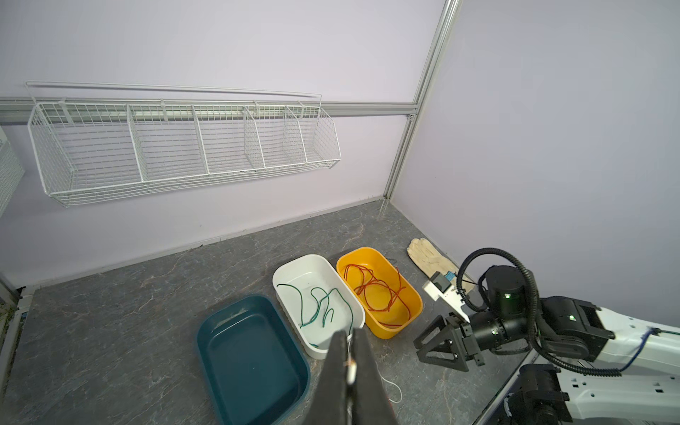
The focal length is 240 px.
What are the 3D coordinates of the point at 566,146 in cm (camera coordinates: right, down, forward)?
(57.9, -15.2, 62.2)

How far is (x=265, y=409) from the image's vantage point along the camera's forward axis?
0.46m

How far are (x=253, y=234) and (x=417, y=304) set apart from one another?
21.73 inches

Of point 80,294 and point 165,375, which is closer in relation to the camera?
point 165,375

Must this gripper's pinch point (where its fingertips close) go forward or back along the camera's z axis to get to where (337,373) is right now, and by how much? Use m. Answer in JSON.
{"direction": "back", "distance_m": 0.023}

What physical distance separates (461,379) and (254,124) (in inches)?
30.53

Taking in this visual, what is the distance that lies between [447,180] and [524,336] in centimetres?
61.3

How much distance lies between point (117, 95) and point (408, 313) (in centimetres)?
82.2

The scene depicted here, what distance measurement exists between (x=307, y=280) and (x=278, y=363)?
0.708 feet

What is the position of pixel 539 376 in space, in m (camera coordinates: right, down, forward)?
(0.387, 0.310, 0.474)

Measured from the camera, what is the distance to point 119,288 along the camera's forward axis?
588 mm

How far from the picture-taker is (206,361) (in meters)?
0.48

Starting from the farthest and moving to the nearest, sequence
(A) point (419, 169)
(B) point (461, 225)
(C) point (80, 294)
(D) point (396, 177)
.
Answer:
(D) point (396, 177), (A) point (419, 169), (B) point (461, 225), (C) point (80, 294)

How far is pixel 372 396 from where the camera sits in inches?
2.43

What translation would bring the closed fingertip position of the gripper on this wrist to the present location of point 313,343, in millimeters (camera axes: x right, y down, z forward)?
(-72, 249, 478)

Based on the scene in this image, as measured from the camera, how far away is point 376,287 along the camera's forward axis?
72.6 cm

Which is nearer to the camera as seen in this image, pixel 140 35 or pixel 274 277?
pixel 140 35

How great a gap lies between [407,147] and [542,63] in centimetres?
48.7

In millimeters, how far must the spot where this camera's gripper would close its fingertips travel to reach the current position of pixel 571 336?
421

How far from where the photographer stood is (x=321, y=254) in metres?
0.80

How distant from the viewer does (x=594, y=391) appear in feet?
1.37

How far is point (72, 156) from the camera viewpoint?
0.48 metres

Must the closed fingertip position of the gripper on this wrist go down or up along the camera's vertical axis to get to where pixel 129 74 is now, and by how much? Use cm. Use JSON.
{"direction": "up", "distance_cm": 29.7}

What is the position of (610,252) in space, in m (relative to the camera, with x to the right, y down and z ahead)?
(0.660, 0.100, 0.591)

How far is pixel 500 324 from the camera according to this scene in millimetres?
399

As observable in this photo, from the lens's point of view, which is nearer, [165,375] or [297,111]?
[165,375]

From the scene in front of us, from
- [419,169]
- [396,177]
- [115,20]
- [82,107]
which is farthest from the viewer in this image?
[396,177]
